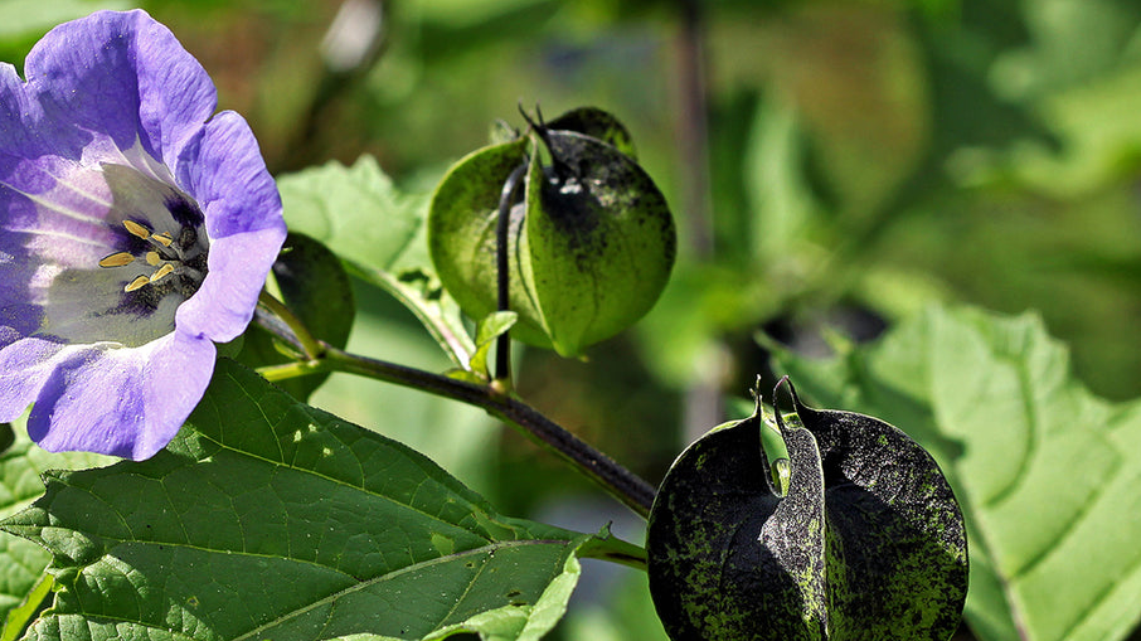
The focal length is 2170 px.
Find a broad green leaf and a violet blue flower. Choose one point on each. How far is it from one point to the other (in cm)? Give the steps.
Broad green leaf: pixel (226, 584), depth ≈ 17.4 cm
Violet blue flower: pixel (82, 241), depth ≈ 19.1 cm
Gap in the image plane ≈ 3.2 cm
Depth gap = 19.1 − 17.4 = 1.7 cm
Distance = √(gap in the image plane² + depth gap²) = √(3.2² + 1.7²) = 3.6 cm
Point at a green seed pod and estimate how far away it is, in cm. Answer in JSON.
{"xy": [807, 561], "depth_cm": 16.7}
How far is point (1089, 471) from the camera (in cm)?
22.9
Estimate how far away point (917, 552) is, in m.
0.169
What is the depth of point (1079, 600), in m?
0.222
